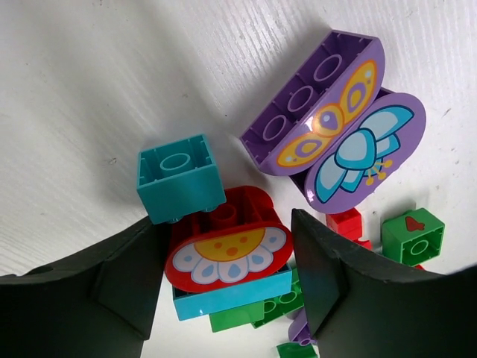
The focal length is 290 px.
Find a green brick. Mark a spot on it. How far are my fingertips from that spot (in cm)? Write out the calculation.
Where the fingertips would meet: at (229, 215), depth ≈ 14.9 cm
Green brick: at (411, 247), depth ≈ 19.0 cm
Forward = object depth − fingertip depth = 19.0 − 14.9 = 4.1 cm
Right of the fingertips ≈ 11.9 cm
Down from the fingertips ≈ 2.6 cm
Distance = √(forward² + right² + down²) = √(4.1² + 11.9² + 2.6²) = 12.9 cm
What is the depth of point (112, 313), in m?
0.083
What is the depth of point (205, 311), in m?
0.156
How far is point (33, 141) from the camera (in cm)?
11.9
